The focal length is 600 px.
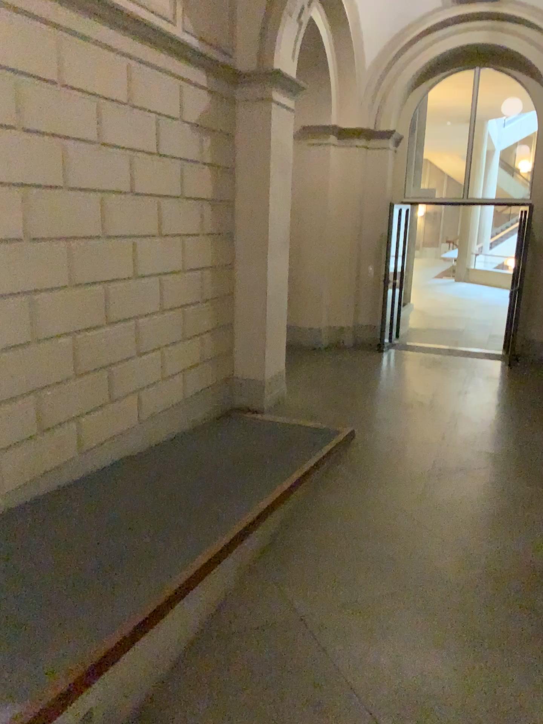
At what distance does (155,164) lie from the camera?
4.35 m

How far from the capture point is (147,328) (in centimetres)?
445

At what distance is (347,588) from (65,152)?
9.44ft

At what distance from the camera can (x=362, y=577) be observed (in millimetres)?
3270

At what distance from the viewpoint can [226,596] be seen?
9.96 ft

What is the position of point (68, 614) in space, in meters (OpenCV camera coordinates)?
(-0.82, 1.01, 2.40)

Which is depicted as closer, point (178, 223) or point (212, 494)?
point (212, 494)

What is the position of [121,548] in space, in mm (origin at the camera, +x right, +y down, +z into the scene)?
(-742, 927, 2959)

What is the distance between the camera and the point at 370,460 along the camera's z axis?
479 cm

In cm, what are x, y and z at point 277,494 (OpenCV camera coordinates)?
(3, 86, 386)

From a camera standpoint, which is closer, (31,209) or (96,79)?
(31,209)

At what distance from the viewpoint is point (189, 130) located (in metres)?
4.79

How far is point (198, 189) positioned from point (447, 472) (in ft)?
9.89

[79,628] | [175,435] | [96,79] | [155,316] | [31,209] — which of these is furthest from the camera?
[175,435]

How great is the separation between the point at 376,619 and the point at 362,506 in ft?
3.85

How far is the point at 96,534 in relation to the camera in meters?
3.10

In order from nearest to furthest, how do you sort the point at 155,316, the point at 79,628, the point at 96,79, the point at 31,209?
the point at 79,628 < the point at 31,209 < the point at 96,79 < the point at 155,316

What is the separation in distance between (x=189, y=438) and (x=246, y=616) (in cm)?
208

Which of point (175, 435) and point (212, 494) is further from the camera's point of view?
point (175, 435)

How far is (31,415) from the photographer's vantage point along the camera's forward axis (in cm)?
343

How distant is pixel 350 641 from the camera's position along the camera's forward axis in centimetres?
277

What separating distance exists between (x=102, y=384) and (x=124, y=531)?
118cm

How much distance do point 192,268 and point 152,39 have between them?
5.52 ft
